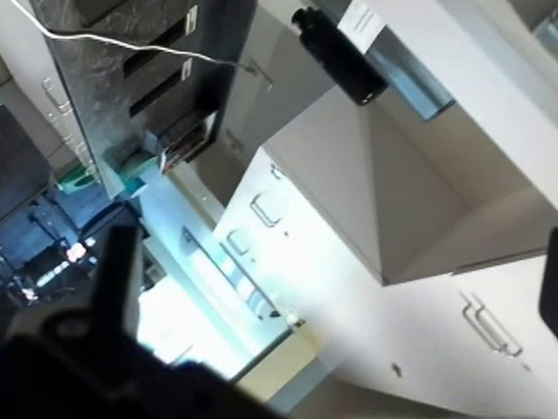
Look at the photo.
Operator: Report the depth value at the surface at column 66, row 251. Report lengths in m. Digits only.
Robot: 6.355
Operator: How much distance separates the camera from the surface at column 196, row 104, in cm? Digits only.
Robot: 345.4
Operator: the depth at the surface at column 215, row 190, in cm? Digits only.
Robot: 467.2
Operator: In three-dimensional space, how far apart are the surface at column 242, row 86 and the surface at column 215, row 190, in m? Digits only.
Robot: 1.501
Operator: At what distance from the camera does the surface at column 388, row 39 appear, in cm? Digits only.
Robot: 147.1
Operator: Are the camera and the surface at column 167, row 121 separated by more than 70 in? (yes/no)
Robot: yes
